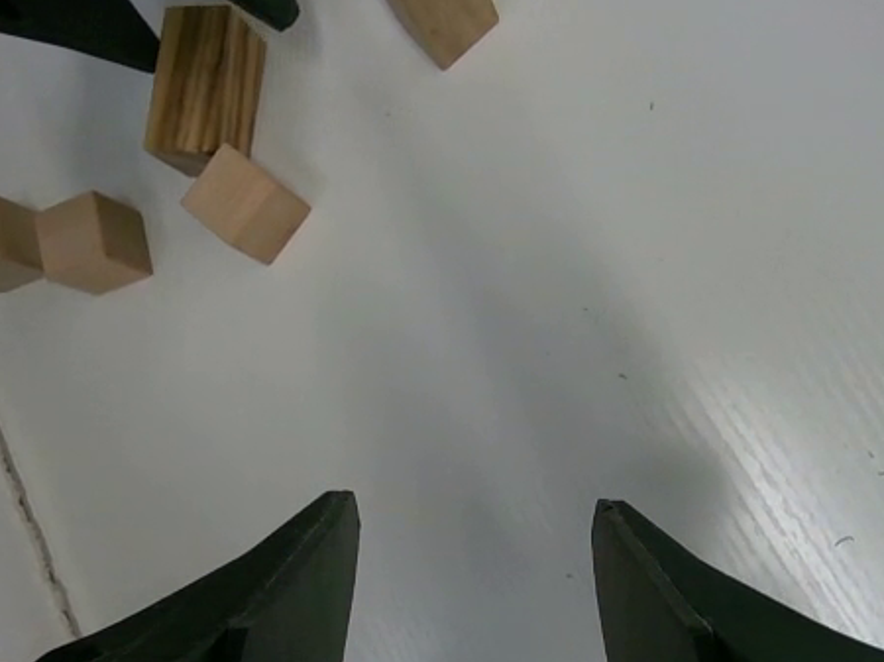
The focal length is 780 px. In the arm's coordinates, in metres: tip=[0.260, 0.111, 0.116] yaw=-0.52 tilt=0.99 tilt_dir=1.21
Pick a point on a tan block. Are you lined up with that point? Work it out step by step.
Tan block: at (238, 201)
Going straight down, the gripper lands at: (561, 512)
Gap right in the image ≈ -0.114 m
Gap up in the image ≈ 0.116 m
Image right, in the arm's axes = (cos(yaw), sin(yaw)) = (cos(-0.52), sin(-0.52)) = (0.868, -0.497)
Image up, in the arm's axes = (-sin(yaw), cos(yaw)) = (0.497, 0.868)
Move = gap right × image right + gap up × image up = -0.114 × (0.868, -0.497) + 0.116 × (0.497, 0.868) = (-0.041, 0.157) m
New position = tip + move = (0.260, 0.111) + (-0.041, 0.157) = (0.219, 0.268) m
Distance to move = √((-0.041)² + 0.157²) = 0.162 m
Lined up (within 0.02 m)? 0.162 ≥ 0.02, so no
